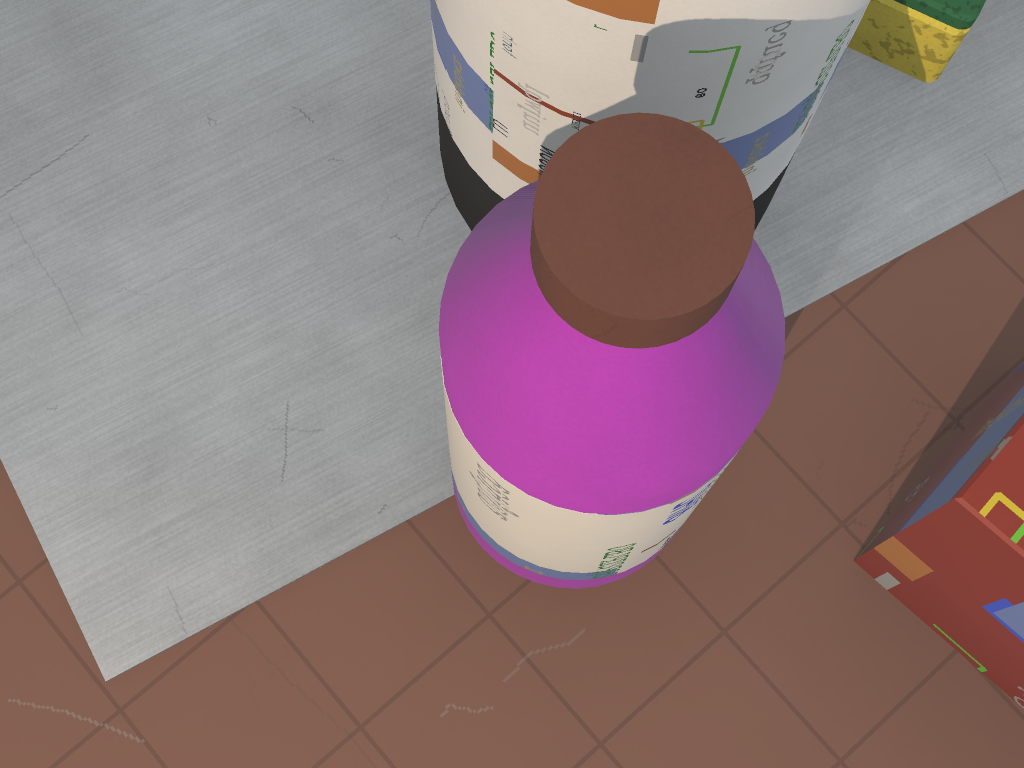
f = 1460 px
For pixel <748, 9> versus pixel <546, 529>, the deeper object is pixel <546, 529>.
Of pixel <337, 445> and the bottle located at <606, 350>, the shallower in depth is the bottle located at <606, 350>.
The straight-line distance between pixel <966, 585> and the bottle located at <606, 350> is 13.2 cm.
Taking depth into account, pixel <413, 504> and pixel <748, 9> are 16.0 cm apart.
